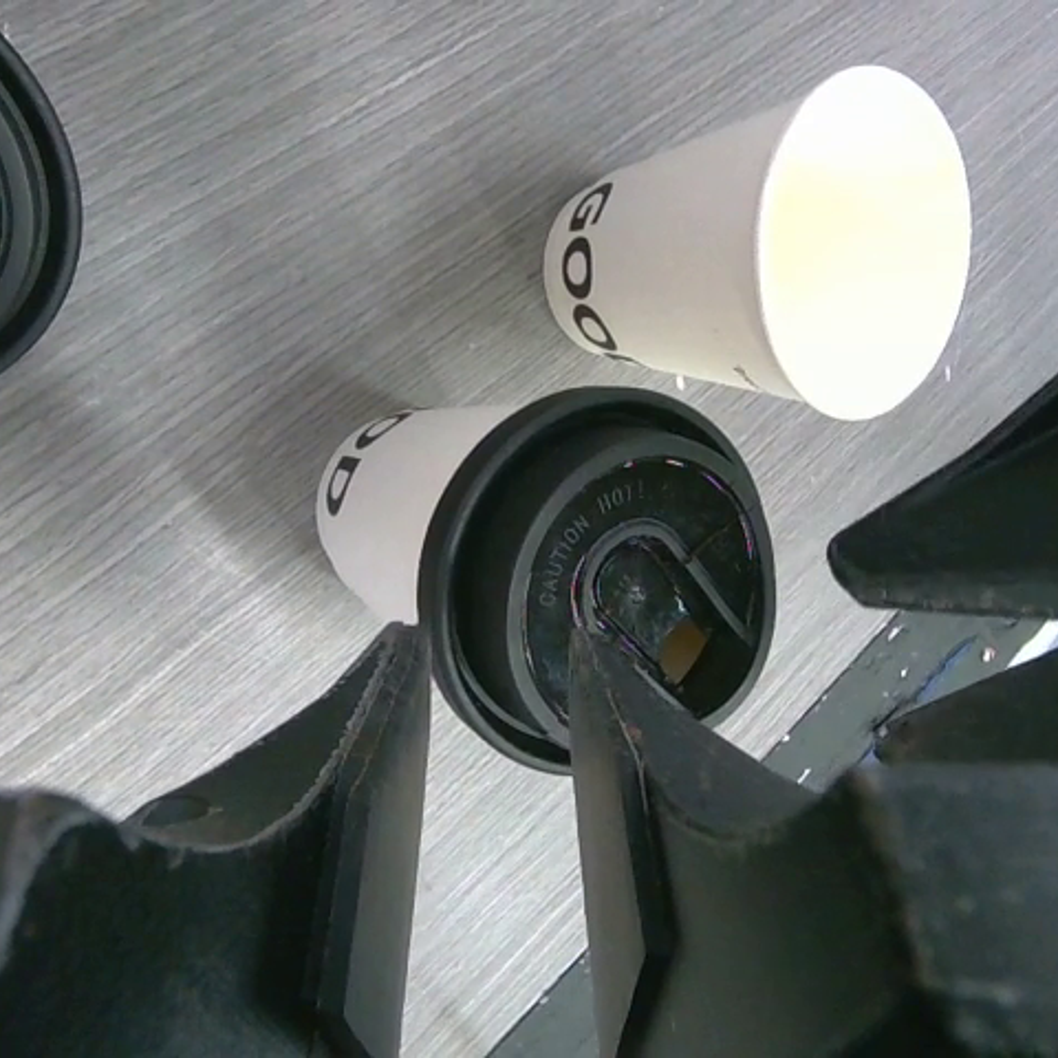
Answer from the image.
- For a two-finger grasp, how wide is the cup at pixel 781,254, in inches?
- 3.1 in.
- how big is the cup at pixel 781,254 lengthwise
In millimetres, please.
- 112 mm.
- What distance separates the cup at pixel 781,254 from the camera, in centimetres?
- 20.7 cm.
